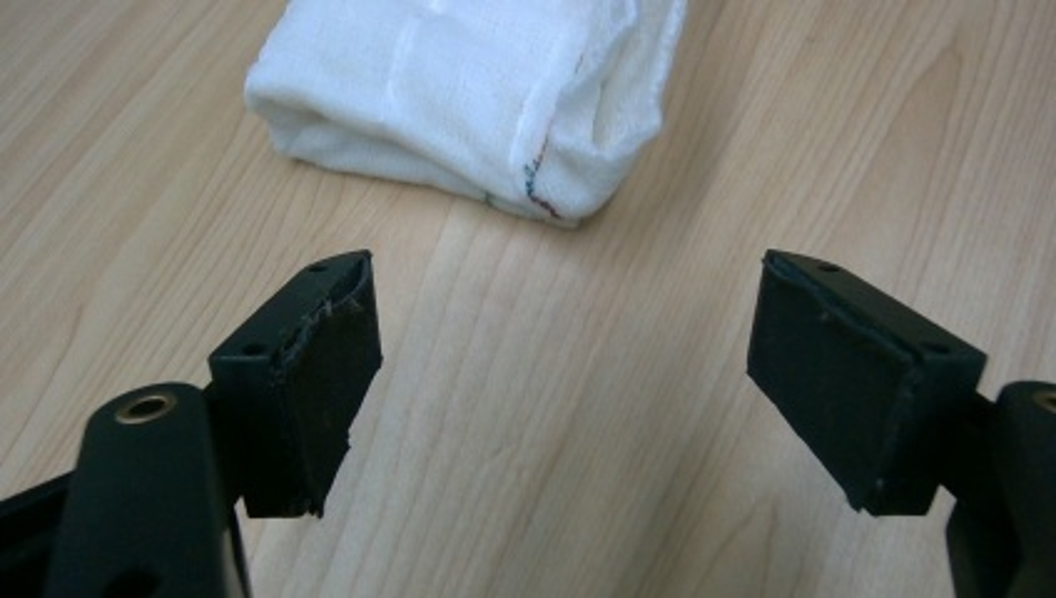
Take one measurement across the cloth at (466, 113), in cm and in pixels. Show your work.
True span ≈ 12.9 cm
Edges: (257, 113), (661, 113)
Span in pixels = 661 - 257 = 404 px
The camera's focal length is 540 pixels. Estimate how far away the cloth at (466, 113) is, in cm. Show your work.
Distance = focal length × true span / span in pixels = 540 × 12.9 / 404 = 17.2 cm
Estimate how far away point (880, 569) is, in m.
0.118
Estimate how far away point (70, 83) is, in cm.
24.8
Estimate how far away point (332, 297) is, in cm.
8.6
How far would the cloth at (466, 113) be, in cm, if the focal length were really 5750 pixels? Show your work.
Distance = focal length × true span / span in pixels = 5750 × 12.9 / 404 = 183.6 cm
